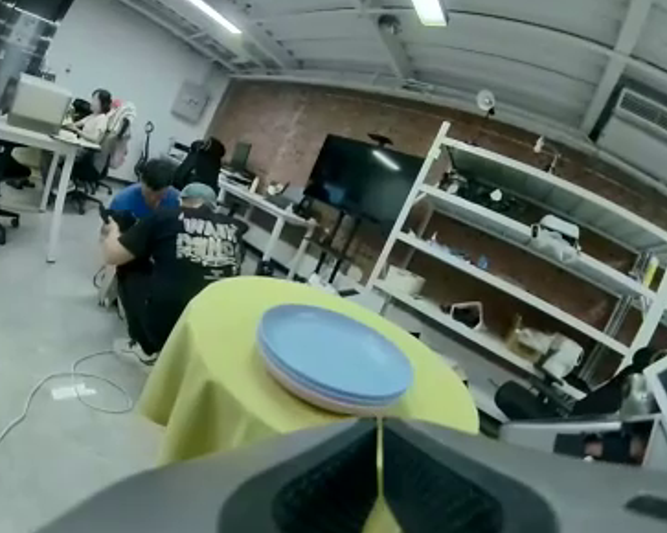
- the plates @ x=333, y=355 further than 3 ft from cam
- Nope
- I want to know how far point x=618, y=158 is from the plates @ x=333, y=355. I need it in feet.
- Approximately 9.6 ft.
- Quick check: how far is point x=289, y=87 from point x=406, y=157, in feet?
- Somewhere around 8.9 ft.
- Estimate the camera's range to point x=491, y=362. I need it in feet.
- I'd estimate 7.0 ft.
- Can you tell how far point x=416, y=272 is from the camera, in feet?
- Maybe 8.6 ft.
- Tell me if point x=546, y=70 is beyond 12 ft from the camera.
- Nope
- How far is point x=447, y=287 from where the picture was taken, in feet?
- Approximately 8.0 ft.
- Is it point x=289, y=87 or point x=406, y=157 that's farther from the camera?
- The more distant is point x=289, y=87.
